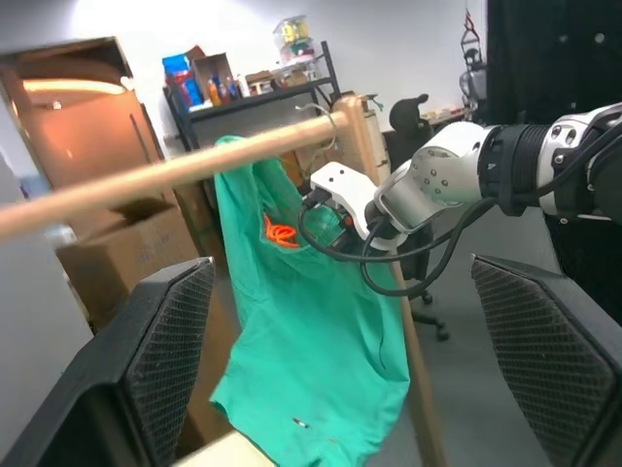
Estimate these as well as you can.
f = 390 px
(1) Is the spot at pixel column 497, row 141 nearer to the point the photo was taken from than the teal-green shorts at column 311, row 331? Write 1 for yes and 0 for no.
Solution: 1
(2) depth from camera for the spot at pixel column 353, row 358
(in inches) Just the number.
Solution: 19
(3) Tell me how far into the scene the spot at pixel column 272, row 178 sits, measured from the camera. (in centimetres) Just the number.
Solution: 46
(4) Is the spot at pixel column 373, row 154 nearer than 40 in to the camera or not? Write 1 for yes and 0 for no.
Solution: 1
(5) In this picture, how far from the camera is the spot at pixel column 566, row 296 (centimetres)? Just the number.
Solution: 7
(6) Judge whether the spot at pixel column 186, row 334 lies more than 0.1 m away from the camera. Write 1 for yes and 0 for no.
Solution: 0
